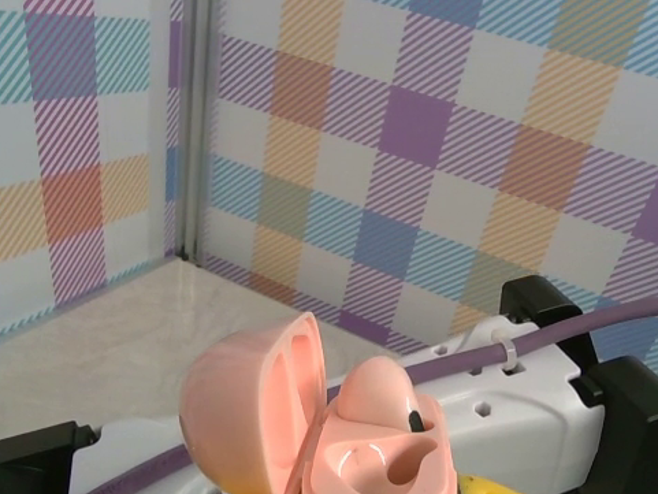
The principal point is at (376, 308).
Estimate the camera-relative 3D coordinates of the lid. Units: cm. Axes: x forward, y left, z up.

(6.4, 1.5, -1.0)

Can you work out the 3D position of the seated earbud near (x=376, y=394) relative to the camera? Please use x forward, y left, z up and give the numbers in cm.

(8.4, 0.0, -1.4)

